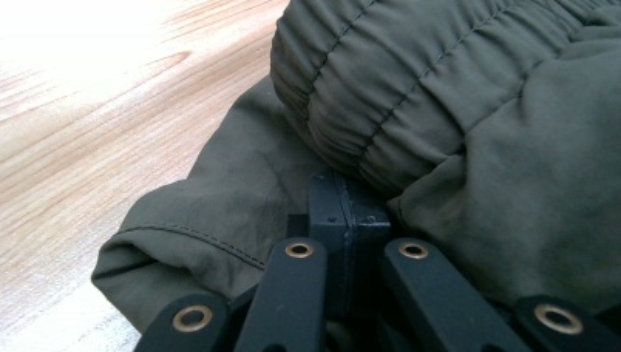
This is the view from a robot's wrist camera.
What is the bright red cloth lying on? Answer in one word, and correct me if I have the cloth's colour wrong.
Wood (the cloth is dark green, not bright red)
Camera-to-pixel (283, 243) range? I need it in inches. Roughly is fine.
3 in
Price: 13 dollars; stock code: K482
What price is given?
The price given is 13 dollars.
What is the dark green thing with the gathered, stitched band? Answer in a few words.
A piece of clothing
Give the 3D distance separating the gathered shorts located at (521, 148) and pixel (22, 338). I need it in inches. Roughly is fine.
5 in
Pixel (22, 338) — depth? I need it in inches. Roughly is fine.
3 in
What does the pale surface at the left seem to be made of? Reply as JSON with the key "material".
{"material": "wood"}
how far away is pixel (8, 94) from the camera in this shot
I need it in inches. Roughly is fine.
4 in
